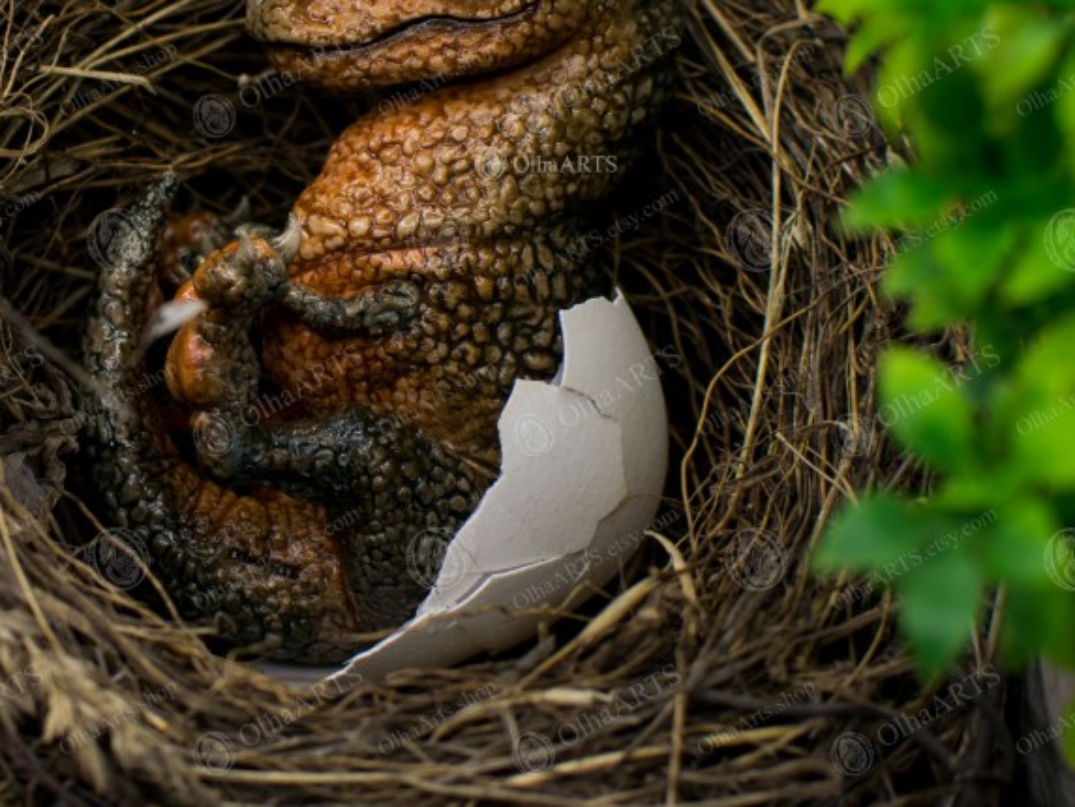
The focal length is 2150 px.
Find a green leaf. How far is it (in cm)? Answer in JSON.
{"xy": [877, 533], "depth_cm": 22.2}
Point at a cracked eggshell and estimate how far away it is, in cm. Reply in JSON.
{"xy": [546, 502], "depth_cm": 29.7}
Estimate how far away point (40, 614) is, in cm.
27.1
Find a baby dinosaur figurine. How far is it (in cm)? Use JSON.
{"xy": [385, 241], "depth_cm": 31.1}
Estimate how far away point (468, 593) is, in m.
0.295
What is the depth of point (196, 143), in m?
0.353
